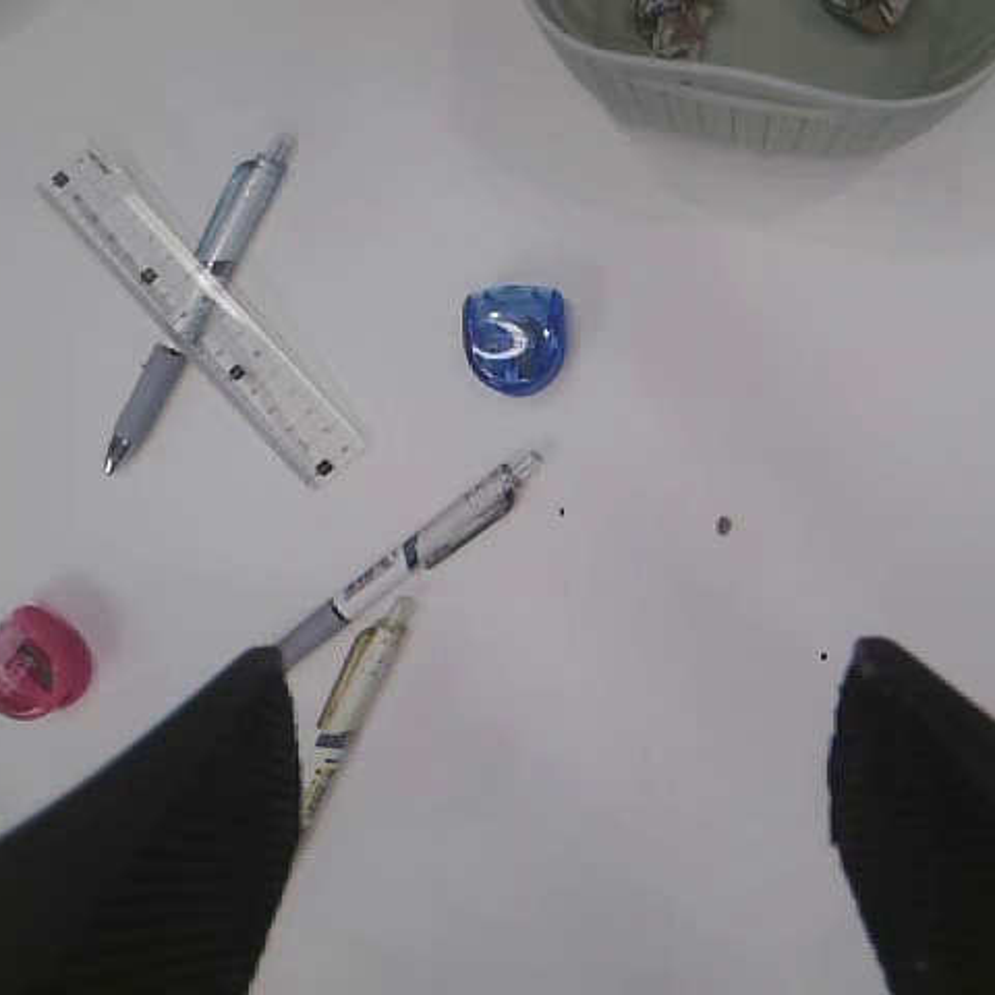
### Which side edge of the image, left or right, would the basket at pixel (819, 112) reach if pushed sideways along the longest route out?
left

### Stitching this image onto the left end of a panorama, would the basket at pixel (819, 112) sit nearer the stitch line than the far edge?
yes

